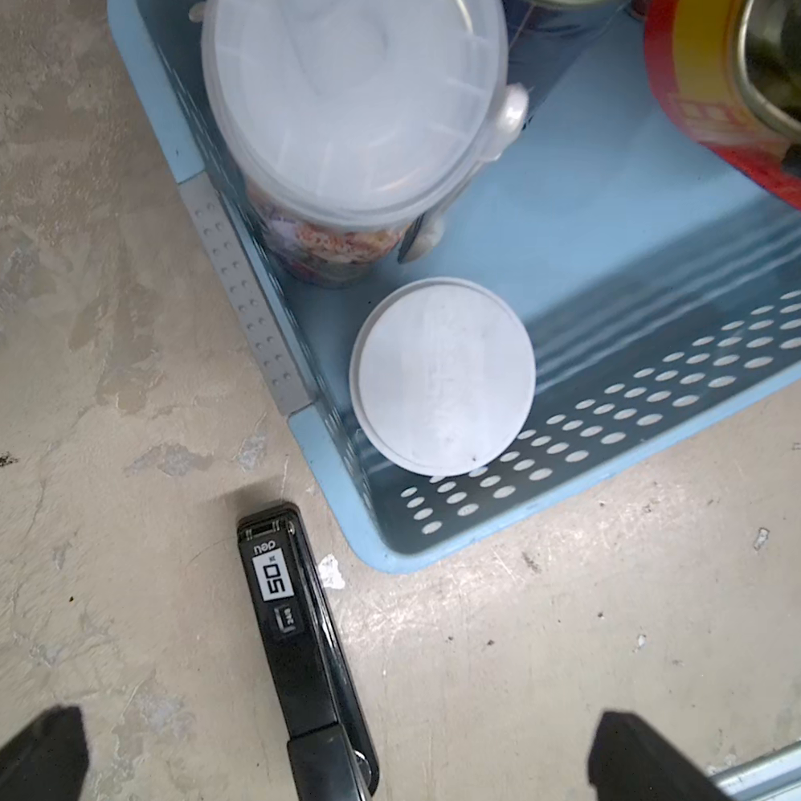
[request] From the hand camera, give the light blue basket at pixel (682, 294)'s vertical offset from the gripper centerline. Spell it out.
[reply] up three centimetres
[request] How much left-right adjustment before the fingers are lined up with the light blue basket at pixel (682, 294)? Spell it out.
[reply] right sixteen centimetres
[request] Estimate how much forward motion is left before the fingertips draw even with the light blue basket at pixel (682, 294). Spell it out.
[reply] twenty centimetres
